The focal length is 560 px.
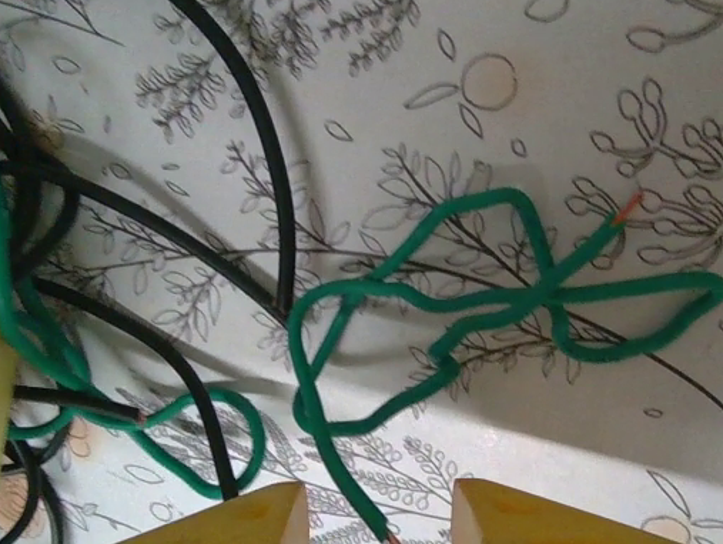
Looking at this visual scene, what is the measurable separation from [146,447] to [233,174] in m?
0.071

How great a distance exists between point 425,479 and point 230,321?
53 mm

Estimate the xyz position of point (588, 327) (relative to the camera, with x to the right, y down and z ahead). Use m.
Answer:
(0.040, 0.010, 0.097)

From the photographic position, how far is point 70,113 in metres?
0.120

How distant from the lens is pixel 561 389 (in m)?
0.101

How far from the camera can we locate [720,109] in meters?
0.083

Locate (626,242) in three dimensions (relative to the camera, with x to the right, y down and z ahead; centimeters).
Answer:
(4.4, -0.5, 9.2)

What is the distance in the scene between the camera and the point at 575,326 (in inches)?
3.85

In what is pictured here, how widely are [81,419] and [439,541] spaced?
0.095m

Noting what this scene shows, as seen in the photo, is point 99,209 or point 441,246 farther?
point 99,209

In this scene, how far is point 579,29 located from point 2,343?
12.1 centimetres

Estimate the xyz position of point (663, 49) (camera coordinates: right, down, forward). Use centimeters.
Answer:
(4.6, -3.4, 8.4)

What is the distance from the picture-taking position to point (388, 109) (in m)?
0.099

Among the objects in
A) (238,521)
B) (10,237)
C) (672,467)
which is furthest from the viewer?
(10,237)

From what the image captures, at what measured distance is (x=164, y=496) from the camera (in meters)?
0.141

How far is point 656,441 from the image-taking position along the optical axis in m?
0.098

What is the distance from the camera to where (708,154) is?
0.279ft

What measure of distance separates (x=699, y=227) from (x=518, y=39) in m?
0.042

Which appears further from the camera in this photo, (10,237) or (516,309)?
(10,237)

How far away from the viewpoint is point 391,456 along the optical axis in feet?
0.383

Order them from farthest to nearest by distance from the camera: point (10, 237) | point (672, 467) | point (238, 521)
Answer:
point (10, 237) > point (672, 467) > point (238, 521)

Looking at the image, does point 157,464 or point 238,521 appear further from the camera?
point 157,464

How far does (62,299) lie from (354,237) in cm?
7.2
